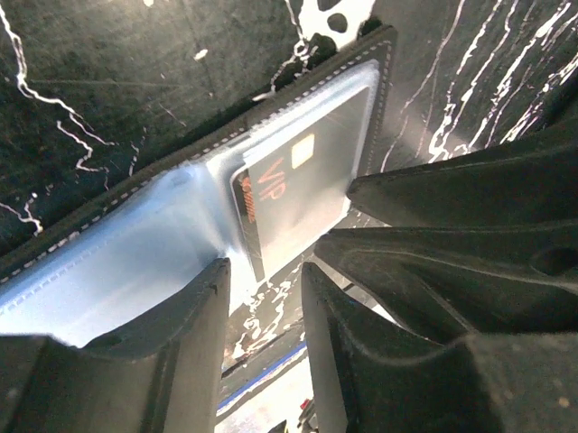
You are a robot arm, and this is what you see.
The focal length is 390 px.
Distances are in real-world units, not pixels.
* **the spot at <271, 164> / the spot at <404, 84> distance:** 7 cm
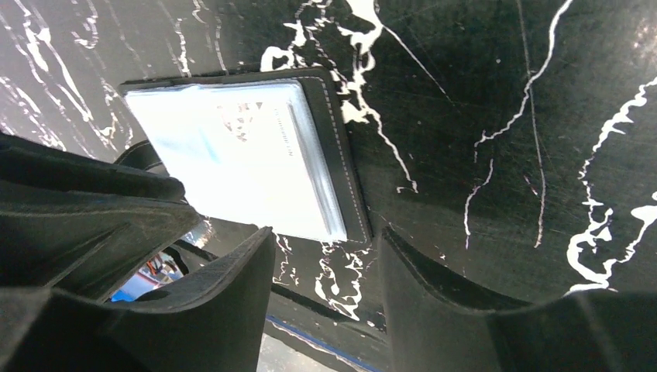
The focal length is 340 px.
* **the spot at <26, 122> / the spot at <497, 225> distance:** 45 cm
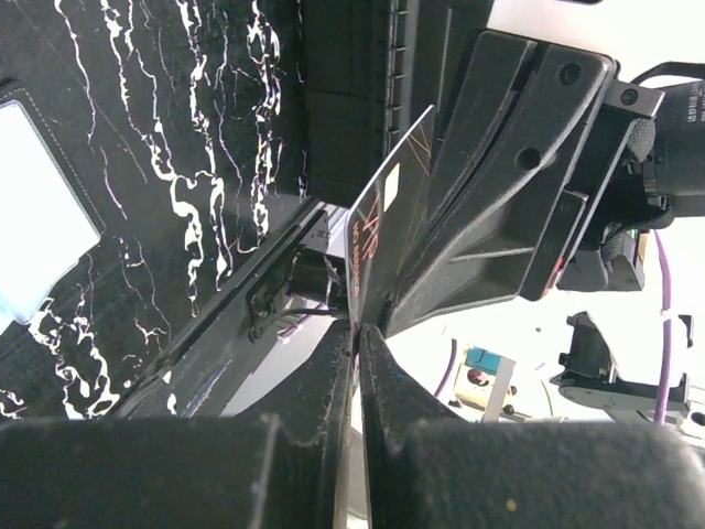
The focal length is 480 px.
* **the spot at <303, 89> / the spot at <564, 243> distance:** 40 cm
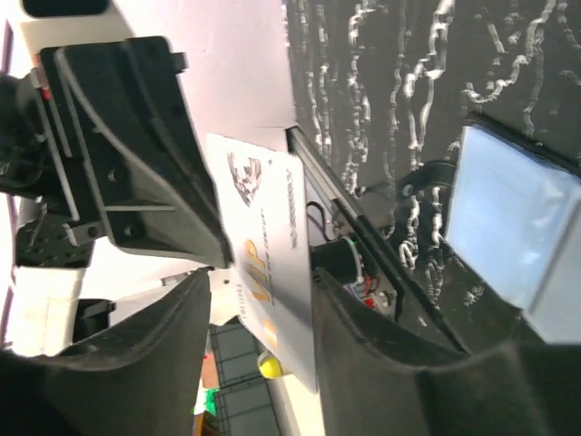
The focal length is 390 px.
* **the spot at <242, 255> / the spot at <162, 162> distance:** 6 cm
